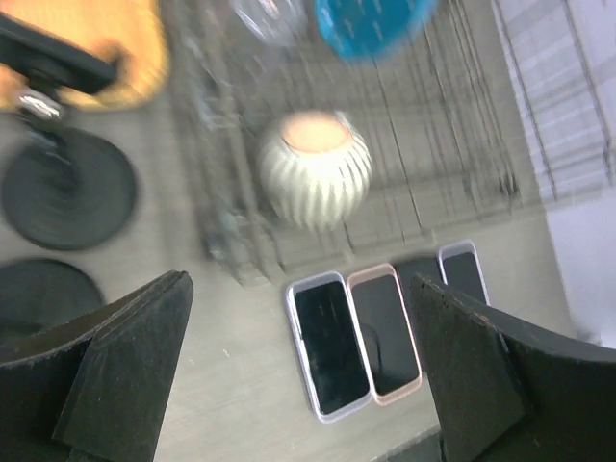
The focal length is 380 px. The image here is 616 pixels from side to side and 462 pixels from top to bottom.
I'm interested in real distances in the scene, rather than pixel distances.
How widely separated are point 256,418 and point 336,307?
0.471 feet

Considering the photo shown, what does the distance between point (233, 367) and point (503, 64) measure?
0.67 m

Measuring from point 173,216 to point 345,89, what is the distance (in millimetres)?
274

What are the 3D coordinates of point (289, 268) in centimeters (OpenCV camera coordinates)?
(-2.2, 3.9, 42.6)

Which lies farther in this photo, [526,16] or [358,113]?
[526,16]

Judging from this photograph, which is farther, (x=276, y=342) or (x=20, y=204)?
(x=276, y=342)

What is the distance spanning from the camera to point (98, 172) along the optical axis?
338 millimetres

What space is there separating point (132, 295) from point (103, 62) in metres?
0.16

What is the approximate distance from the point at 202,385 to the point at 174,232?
0.15 metres

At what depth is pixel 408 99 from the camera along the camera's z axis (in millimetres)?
540

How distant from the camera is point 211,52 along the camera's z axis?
0.36 m

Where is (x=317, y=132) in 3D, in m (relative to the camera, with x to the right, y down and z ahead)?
(0.007, -0.084, 0.316)

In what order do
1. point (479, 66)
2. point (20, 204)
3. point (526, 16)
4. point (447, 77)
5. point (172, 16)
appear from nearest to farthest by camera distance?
point (20, 204), point (172, 16), point (447, 77), point (479, 66), point (526, 16)

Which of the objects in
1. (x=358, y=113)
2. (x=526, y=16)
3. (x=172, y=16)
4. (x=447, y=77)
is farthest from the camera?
(x=526, y=16)

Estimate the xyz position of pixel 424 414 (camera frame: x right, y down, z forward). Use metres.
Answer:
(0.147, 0.230, 0.477)

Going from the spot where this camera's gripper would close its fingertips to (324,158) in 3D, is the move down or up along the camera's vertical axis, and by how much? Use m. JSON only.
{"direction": "up", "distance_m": 0.078}

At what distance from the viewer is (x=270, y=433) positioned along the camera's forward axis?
1.273ft

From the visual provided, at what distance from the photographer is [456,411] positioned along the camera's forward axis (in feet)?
0.35

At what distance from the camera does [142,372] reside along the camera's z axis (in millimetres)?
102

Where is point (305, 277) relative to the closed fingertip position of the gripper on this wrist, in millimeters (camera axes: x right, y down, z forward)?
(0, 33, 284)

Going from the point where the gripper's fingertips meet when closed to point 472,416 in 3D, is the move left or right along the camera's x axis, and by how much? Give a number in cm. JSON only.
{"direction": "right", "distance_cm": 4.5}

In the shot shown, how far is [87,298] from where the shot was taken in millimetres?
323

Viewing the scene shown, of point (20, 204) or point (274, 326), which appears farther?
point (274, 326)

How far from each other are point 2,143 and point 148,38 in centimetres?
16.5

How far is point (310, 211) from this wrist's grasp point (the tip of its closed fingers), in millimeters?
182

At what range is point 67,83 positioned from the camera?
0.20 metres

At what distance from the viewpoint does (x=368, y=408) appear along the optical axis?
17.43 inches
